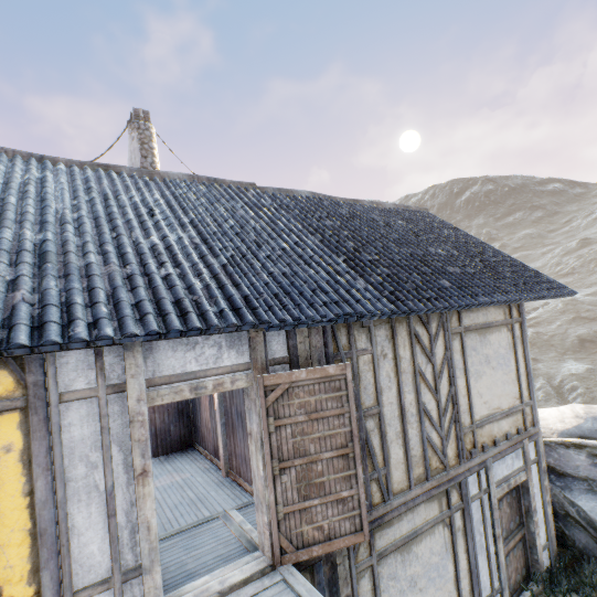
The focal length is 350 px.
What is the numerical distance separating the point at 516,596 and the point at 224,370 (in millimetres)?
7522

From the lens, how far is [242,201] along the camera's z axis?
270 inches

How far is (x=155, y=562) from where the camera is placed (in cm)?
334

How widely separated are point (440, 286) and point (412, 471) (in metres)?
3.01

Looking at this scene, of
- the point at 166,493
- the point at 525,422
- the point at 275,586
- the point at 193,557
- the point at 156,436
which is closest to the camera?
the point at 275,586

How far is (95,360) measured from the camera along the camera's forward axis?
331 centimetres

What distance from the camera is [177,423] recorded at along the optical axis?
28.4ft

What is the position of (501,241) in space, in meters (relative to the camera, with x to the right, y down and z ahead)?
(44.78, -12.58, 79.71)

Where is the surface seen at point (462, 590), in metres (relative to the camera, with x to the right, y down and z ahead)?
(2.74, 4.89, 5.84)

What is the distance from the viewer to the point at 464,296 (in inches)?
233

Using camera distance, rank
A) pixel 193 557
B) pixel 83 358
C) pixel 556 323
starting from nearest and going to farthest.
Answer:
pixel 83 358
pixel 193 557
pixel 556 323

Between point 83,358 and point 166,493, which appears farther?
point 166,493

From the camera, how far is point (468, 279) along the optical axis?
21.8 ft

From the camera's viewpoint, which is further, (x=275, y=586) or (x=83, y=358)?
(x=275, y=586)

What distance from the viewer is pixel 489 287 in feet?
21.9

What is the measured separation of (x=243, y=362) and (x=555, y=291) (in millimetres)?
7047

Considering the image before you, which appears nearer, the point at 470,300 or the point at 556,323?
the point at 470,300

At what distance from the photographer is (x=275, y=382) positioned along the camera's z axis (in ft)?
13.6

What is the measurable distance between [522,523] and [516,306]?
4.46 meters

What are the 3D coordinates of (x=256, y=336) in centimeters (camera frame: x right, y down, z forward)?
(-51, 46, 422)

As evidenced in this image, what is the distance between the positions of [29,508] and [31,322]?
5.32ft

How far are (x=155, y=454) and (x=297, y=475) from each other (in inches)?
222

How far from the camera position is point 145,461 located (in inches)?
134
